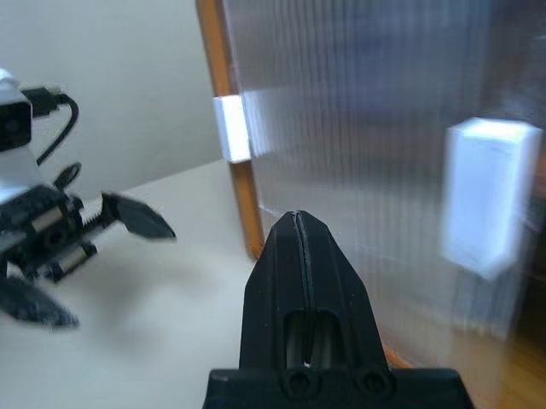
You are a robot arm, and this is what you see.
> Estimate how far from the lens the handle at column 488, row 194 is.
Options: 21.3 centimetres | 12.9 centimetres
12.9 centimetres
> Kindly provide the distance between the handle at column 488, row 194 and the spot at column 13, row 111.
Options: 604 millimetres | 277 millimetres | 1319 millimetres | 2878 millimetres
277 millimetres
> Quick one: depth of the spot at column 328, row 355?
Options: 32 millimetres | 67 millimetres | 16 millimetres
67 millimetres
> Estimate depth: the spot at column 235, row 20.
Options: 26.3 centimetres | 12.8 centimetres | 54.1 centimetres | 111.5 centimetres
26.3 centimetres
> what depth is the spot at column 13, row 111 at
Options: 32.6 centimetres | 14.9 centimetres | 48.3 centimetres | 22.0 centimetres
22.0 centimetres
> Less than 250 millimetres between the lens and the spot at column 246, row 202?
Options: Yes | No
No
